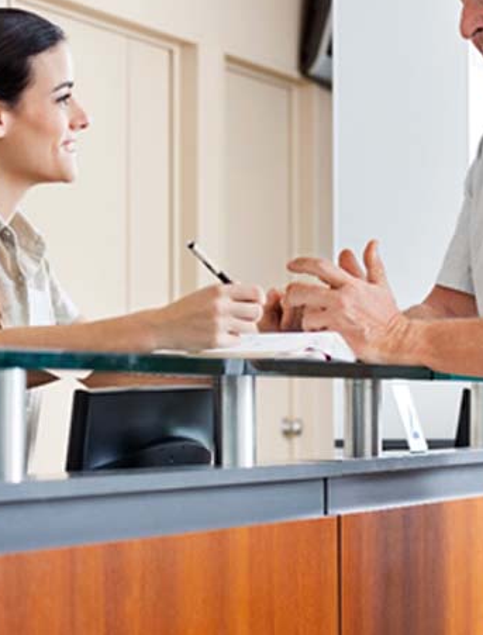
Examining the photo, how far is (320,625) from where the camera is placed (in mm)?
2209

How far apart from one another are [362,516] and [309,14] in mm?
4923

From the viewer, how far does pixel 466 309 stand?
2.63 metres

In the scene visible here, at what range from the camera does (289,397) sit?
6.90m

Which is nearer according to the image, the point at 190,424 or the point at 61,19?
the point at 190,424

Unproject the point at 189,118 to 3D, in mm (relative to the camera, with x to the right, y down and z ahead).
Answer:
(-206, -786, 6171)

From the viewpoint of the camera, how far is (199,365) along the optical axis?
1.82 metres

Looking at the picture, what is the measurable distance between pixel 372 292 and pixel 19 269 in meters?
0.81

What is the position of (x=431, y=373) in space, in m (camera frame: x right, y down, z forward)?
(0.28, 0.08, 2.26)

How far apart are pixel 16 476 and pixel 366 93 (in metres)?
3.01

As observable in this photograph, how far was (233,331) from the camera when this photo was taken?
2147 mm

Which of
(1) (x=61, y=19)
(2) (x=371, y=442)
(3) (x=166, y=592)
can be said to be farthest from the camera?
(1) (x=61, y=19)

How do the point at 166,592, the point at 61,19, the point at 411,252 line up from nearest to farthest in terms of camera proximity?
the point at 166,592
the point at 411,252
the point at 61,19

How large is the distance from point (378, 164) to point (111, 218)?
1.51 m

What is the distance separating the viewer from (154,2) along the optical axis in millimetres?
5824

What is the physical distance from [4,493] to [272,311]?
1.00m

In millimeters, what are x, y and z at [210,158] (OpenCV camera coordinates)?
(-124, -637, 6242)

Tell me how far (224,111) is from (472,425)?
148 inches

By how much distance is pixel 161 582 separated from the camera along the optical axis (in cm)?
189

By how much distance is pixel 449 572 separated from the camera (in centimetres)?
254

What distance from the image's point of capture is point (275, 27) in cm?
670

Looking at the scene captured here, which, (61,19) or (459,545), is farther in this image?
(61,19)

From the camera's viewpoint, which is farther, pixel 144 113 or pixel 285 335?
pixel 144 113
